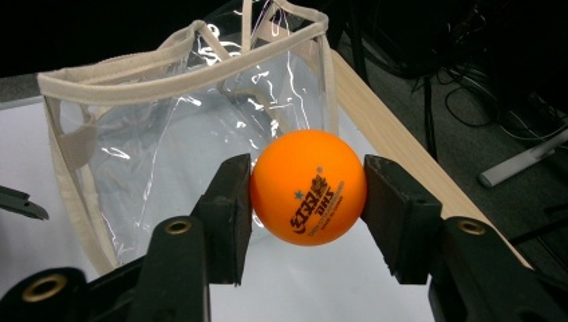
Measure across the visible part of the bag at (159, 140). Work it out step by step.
Actual size ≈ 22.4 cm
Opposite edges: (58, 178), (333, 76)
Size in the image = √((333 − 58)² + (178 − 76)²) = 293 px
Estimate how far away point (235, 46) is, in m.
0.342
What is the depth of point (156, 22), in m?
1.177
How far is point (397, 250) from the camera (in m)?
0.074
